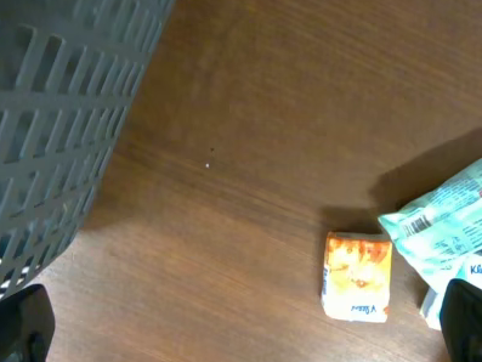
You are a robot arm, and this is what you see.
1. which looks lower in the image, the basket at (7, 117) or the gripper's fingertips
The gripper's fingertips
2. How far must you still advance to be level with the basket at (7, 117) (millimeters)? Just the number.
97
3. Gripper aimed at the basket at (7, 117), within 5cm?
No
